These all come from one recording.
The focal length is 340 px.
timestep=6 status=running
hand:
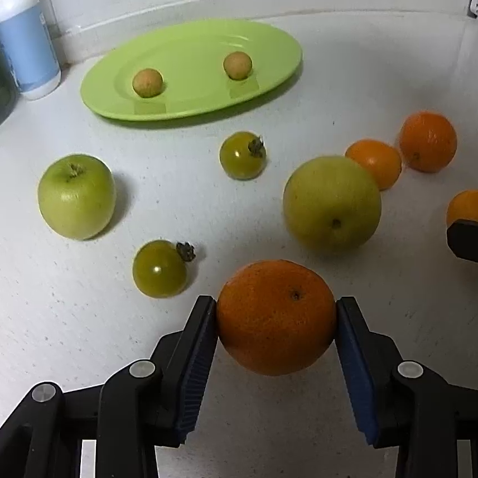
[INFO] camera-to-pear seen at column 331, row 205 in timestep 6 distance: 15.2 cm
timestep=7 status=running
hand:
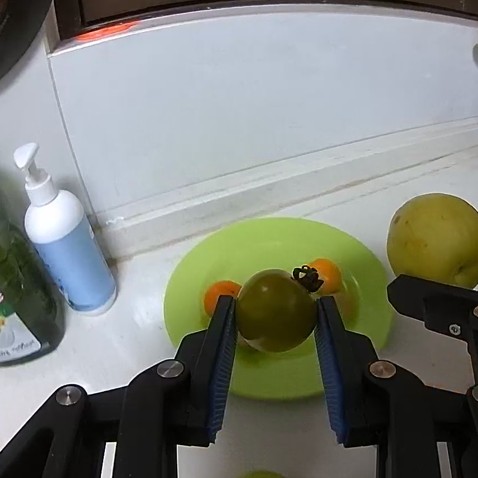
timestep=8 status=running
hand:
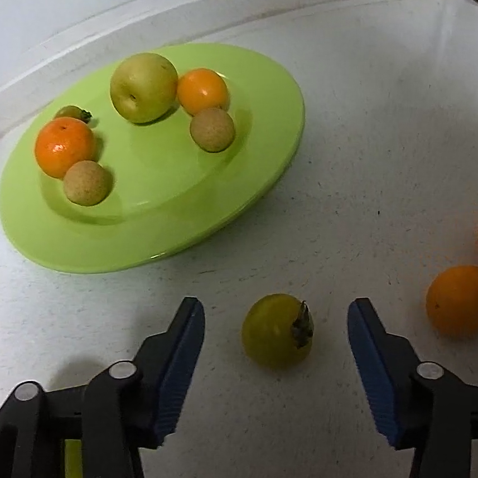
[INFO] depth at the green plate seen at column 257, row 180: 17.0 cm
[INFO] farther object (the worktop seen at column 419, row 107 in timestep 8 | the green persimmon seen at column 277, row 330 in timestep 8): The worktop
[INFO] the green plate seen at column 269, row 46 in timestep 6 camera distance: 32.5 cm
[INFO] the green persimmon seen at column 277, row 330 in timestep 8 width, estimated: 2.7 cm
